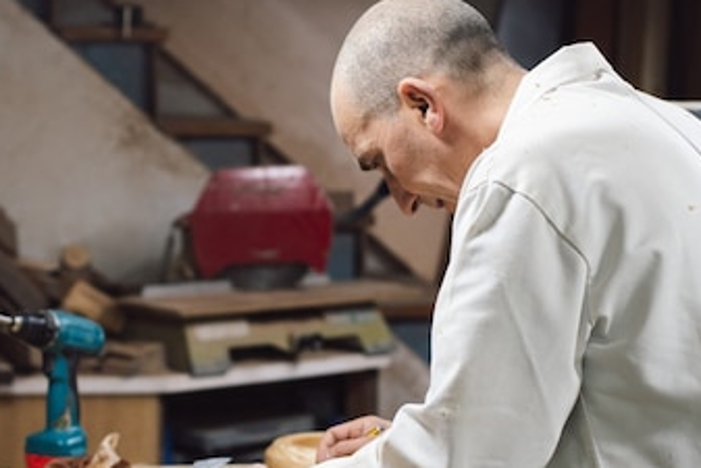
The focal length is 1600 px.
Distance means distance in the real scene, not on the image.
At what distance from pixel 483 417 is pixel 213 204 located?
10.8 feet

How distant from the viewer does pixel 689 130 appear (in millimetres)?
2121

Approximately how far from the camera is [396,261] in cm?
634

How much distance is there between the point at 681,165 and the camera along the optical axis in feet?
6.61

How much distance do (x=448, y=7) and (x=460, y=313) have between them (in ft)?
1.67

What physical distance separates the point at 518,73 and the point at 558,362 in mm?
502

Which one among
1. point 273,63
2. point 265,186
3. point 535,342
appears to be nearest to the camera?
point 535,342

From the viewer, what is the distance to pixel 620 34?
597 cm

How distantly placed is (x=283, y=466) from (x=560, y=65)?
100 cm

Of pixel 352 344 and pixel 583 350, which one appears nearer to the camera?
pixel 583 350

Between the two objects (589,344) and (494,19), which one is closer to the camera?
(589,344)

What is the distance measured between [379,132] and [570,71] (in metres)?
0.30

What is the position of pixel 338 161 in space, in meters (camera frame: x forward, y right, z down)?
(6.28, -0.05, -0.28)

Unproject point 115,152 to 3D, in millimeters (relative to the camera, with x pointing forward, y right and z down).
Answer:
(5756, -844, -291)

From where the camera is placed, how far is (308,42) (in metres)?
6.24

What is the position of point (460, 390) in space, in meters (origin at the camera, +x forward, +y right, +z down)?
(1.92, 0.13, 0.19)

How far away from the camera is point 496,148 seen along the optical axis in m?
2.03

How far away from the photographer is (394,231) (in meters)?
6.30

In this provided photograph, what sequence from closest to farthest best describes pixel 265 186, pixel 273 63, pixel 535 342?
pixel 535 342 → pixel 265 186 → pixel 273 63

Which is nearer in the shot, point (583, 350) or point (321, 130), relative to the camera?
point (583, 350)

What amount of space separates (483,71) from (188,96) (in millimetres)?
4056

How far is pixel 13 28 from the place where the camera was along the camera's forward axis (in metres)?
5.63

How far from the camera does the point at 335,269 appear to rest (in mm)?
6253
